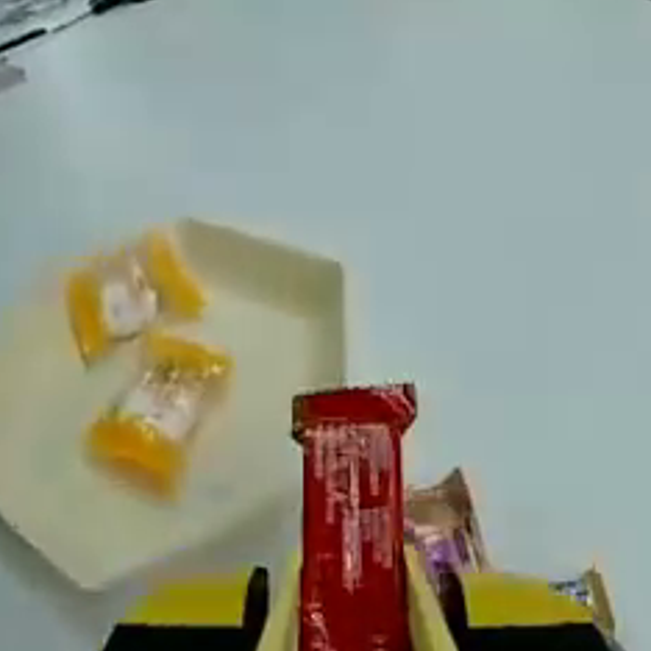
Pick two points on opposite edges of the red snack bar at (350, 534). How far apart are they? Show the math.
Physical size ≈ 2.3 cm
Endpoints: (304, 534), (402, 534)
Apparent size = 402 - 304 = 98 px
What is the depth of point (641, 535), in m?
0.22
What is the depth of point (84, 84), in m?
0.63
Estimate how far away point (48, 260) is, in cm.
37.5
